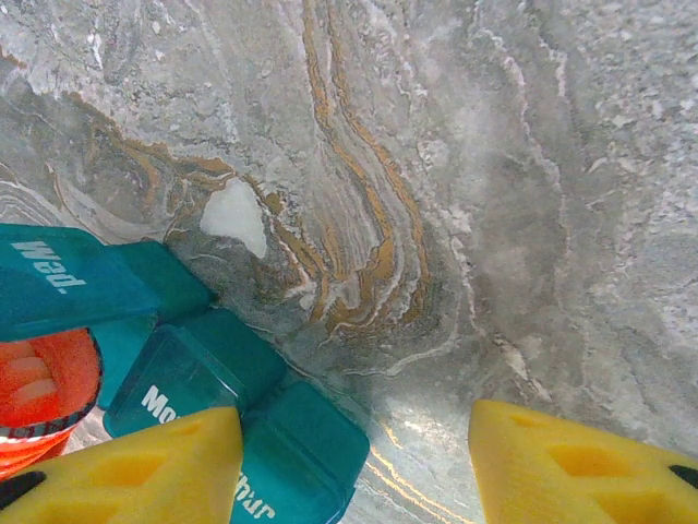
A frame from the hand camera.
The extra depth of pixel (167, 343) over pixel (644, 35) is 2.2 cm.
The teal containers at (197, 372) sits 9.6 cm from the camera.
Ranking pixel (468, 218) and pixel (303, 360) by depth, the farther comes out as pixel (303, 360).
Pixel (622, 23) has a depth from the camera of 7.7 cm.
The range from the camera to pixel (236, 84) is 10.6 cm.
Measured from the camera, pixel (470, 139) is 8.9 cm away.
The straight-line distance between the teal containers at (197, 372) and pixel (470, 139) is 7.9 cm.
